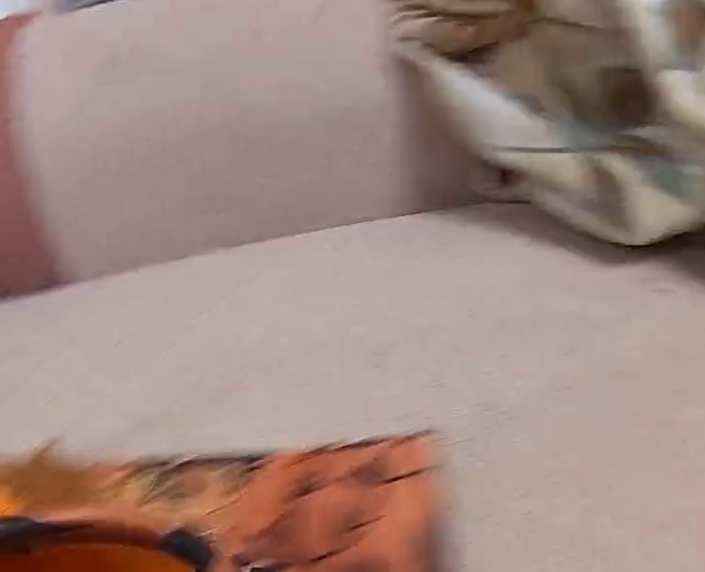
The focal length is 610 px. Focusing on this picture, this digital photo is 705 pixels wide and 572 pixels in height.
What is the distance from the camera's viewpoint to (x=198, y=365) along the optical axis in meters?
0.36

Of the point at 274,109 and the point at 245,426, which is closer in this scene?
the point at 245,426

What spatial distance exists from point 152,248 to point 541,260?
1.064 feet

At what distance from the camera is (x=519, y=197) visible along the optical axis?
51.2cm

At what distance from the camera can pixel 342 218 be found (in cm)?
54.5

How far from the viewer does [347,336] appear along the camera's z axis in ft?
1.24

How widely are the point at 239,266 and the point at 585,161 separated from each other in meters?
0.28

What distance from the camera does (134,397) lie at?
13.35 inches

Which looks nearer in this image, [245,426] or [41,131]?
[245,426]

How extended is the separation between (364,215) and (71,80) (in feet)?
0.95

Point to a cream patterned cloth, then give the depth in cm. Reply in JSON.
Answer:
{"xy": [660, 103], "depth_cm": 39.2}

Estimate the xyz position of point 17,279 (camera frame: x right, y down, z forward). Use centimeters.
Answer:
(-29.8, -1.6, 48.3)

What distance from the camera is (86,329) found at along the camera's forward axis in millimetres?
404

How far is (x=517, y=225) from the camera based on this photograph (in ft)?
1.61

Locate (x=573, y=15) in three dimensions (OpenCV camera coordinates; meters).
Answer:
(0.168, -0.202, 0.390)

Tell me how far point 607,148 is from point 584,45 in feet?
0.26

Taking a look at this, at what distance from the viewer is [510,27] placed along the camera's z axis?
1.406ft

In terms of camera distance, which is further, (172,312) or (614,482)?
(172,312)
